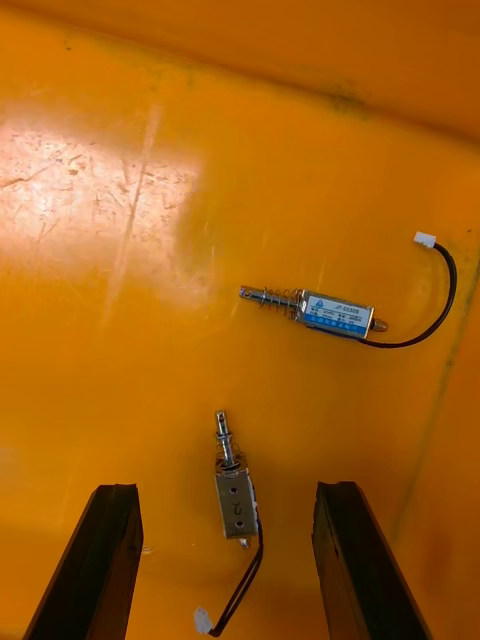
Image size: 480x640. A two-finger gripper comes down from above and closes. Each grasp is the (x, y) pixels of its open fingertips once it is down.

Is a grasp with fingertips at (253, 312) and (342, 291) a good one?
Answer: No

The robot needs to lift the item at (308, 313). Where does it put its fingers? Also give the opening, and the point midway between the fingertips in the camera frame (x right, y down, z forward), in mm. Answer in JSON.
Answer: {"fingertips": [[290, 345], [313, 265]], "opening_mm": 36, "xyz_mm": [30, -2, 167]}

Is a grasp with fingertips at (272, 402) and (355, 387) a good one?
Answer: No

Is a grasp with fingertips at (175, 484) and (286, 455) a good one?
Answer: Yes

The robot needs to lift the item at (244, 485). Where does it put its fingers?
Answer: [[190, 476], [273, 461]]

